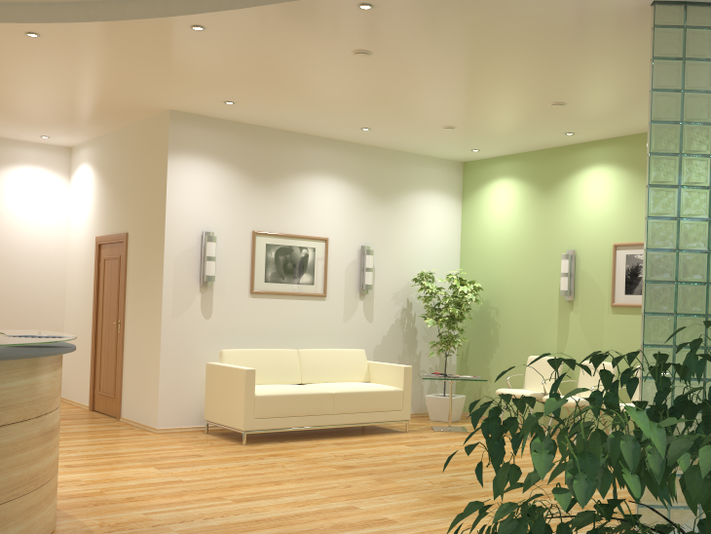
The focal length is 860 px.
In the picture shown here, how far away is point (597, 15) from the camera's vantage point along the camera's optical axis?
5665 mm

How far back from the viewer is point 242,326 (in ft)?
31.4

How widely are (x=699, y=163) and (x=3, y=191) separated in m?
8.89

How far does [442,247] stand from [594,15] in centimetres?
577

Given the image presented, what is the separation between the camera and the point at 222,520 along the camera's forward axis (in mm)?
5442

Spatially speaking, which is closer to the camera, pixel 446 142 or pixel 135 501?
pixel 135 501

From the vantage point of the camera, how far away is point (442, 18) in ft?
19.3

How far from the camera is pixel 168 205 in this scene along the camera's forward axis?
9103 millimetres

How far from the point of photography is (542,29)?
6.01 meters

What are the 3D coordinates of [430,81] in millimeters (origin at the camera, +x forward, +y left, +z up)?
(7518, -656, 1604)

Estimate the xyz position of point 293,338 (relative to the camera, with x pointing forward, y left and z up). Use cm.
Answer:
(993, 71, -82)

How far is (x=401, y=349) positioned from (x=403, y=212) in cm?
172

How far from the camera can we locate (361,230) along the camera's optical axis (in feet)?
34.5

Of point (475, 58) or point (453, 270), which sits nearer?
point (475, 58)

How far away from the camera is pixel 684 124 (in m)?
5.32

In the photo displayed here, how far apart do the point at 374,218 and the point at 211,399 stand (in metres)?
3.09

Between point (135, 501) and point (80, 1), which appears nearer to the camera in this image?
point (135, 501)

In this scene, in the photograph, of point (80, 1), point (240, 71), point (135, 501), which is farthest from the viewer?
point (240, 71)

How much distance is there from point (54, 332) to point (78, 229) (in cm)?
588

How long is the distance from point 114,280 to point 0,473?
6.06 m

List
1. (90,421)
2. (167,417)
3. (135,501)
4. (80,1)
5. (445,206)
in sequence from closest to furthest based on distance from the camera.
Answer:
(135,501)
(80,1)
(167,417)
(90,421)
(445,206)

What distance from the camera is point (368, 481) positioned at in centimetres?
677

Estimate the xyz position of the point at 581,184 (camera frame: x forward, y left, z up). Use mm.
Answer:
(9792, -2590, 942)
